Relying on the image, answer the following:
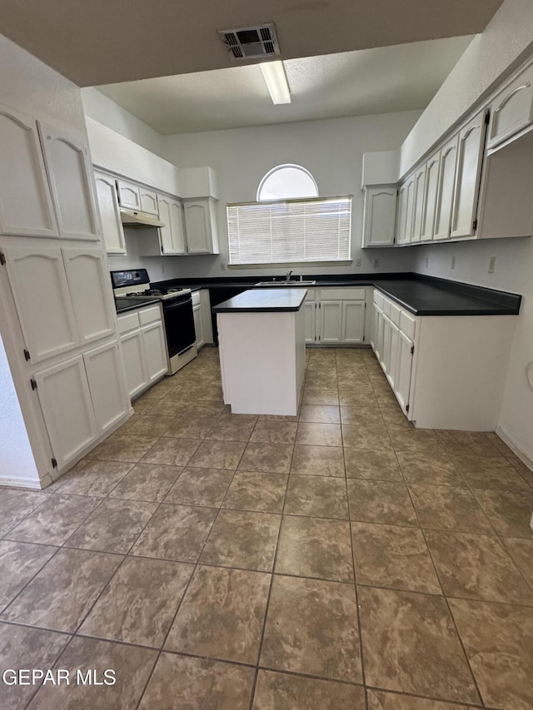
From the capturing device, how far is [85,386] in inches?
92.4

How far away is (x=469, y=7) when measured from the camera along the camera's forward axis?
5.79ft

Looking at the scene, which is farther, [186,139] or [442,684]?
[186,139]

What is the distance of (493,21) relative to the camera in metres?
1.84

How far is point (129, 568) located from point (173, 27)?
275 centimetres

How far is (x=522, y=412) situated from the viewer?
215 cm

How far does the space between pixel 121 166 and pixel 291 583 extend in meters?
3.82

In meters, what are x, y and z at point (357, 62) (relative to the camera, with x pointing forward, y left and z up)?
(3.14, -0.86, 2.76)

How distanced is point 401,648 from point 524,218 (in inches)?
93.2

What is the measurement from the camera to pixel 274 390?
9.23ft

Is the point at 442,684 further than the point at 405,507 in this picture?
No

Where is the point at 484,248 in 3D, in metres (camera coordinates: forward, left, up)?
(2.66, -1.74, 0.85)

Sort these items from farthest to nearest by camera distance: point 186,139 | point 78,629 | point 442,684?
1. point 186,139
2. point 78,629
3. point 442,684

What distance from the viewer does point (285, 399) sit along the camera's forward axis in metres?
2.81

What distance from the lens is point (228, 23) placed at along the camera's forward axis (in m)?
1.80

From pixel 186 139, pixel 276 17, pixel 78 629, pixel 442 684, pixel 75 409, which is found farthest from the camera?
pixel 186 139

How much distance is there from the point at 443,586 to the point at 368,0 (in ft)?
9.01

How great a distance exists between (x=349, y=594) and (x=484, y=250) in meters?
2.64

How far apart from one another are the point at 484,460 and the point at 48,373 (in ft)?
9.13

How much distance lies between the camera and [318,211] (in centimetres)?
492

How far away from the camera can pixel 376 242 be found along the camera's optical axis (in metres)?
4.55

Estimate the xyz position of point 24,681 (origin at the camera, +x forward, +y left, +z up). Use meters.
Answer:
(1.10, 0.80, -1.08)

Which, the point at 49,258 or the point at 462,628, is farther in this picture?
the point at 49,258
